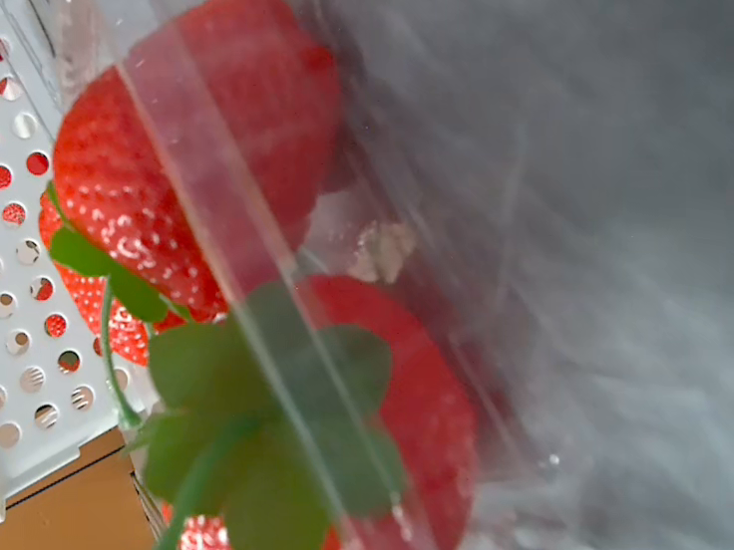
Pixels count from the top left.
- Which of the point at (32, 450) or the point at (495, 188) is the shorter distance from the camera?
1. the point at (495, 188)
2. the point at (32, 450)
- 1
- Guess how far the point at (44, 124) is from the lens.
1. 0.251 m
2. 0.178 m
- 1
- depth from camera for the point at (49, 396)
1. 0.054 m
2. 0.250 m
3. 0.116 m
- 2
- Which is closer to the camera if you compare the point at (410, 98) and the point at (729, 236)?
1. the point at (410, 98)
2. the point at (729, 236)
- 2
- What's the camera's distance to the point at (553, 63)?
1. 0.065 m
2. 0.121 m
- 1
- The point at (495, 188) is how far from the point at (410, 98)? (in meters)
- 0.015 m
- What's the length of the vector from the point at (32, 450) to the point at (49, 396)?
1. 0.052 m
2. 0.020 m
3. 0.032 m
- 2
